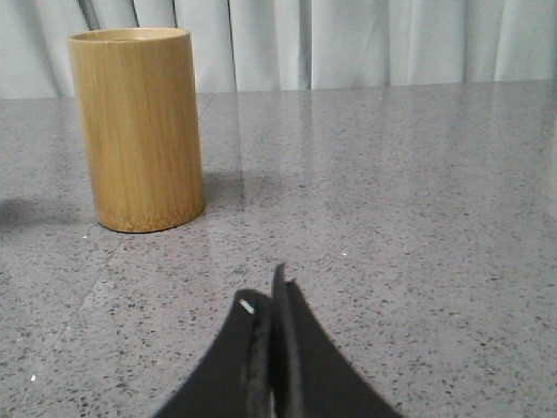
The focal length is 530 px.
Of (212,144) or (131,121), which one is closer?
(131,121)

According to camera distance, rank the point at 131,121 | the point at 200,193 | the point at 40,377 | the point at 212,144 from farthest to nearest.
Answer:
the point at 212,144, the point at 200,193, the point at 131,121, the point at 40,377

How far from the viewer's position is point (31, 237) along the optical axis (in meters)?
0.37

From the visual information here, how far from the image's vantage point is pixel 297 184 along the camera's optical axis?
438mm

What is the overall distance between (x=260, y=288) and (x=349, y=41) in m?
0.51

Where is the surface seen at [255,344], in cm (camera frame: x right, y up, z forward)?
(-0.4, -2.2, 8.9)

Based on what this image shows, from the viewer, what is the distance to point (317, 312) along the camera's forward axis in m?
0.28

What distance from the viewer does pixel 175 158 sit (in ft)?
1.16

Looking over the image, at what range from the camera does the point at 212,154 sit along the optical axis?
1.687 ft

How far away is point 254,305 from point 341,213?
285 millimetres

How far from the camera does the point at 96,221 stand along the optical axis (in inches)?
15.24

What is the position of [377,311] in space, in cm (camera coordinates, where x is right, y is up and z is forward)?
(5.1, -5.3, 27.9)

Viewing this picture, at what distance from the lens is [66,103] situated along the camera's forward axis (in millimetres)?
737

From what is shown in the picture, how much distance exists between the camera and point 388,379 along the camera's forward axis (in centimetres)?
23.5

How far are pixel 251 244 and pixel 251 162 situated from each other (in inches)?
6.24

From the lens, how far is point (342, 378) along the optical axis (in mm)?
79

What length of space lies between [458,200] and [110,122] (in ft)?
0.83

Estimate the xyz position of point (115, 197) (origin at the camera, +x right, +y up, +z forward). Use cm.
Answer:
(-11.1, 0.8, 35.6)

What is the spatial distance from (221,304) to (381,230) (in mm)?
128

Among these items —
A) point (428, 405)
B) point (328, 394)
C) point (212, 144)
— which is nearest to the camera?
point (328, 394)

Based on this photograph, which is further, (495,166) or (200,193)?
(495,166)

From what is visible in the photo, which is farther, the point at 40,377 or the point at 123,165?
the point at 123,165

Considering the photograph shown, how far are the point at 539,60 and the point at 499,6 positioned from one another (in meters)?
0.09
